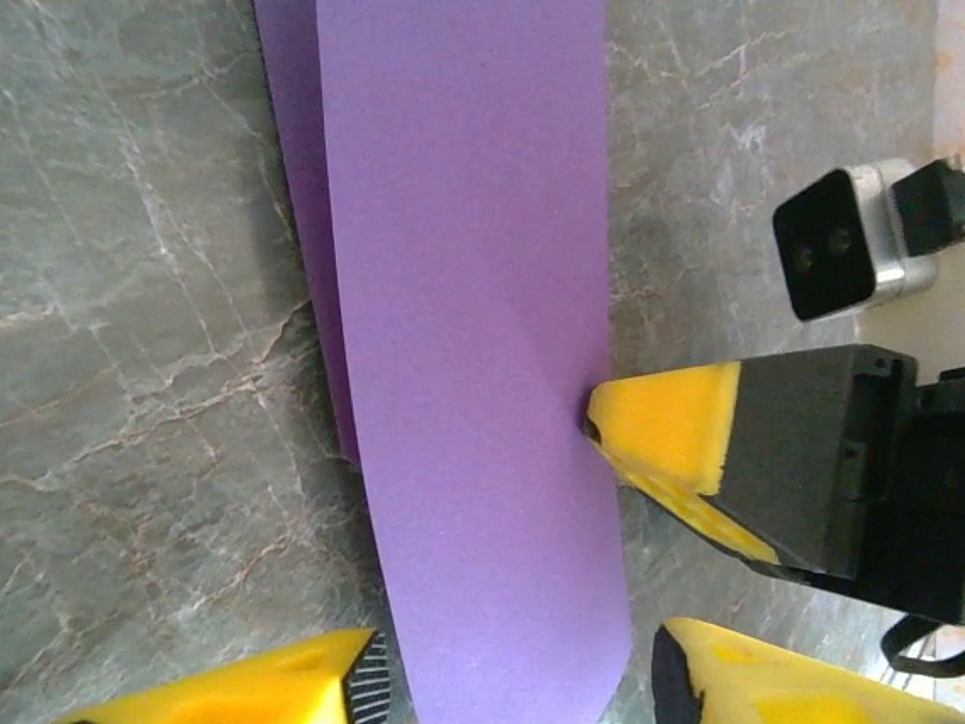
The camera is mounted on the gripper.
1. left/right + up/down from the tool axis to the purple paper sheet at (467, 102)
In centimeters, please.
left by 1.1 centimeters, up by 6.9 centimeters
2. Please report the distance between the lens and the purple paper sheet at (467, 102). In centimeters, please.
~14.7 centimeters
